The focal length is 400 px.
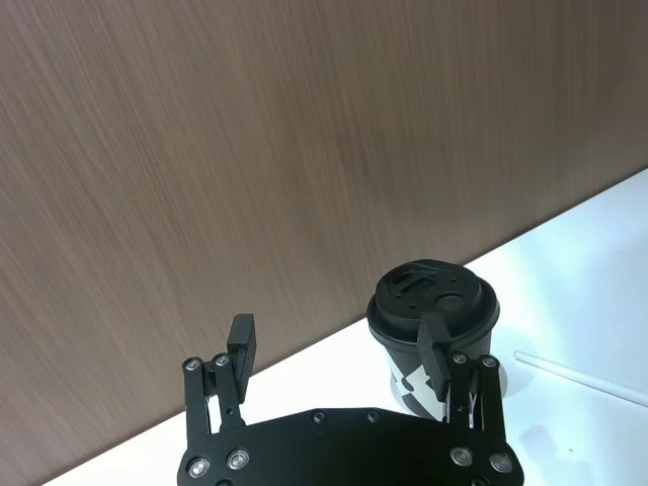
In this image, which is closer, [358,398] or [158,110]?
[158,110]

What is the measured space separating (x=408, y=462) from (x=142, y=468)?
320 mm

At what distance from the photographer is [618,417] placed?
0.272 metres

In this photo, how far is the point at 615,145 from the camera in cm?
55.1

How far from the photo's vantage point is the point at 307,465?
0.367 ft

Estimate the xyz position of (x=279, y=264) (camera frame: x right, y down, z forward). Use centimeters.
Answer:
(-4.2, 1.9, 39.1)

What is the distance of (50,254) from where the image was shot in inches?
12.05

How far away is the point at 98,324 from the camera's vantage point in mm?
336

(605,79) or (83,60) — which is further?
(605,79)

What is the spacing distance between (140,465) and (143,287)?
0.156 metres

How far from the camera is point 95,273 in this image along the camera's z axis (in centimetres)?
32.4

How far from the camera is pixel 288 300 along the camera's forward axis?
0.406m

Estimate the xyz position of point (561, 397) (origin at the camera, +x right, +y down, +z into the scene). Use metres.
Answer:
(0.179, 0.114, 0.296)

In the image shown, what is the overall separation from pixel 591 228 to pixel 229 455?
20.63 inches

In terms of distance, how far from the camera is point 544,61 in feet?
1.484

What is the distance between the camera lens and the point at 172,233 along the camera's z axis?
340 mm

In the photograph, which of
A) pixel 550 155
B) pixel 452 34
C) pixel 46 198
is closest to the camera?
pixel 46 198

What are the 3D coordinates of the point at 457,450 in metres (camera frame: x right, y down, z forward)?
(0.039, 0.060, 0.115)

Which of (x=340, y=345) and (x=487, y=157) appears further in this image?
(x=487, y=157)

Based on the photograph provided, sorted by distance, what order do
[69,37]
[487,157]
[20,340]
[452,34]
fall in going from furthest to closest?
[487,157] → [452,34] → [20,340] → [69,37]

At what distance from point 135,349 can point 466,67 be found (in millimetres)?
427

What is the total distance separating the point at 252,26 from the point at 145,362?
306 mm

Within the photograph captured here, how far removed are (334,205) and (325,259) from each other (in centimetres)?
5.7
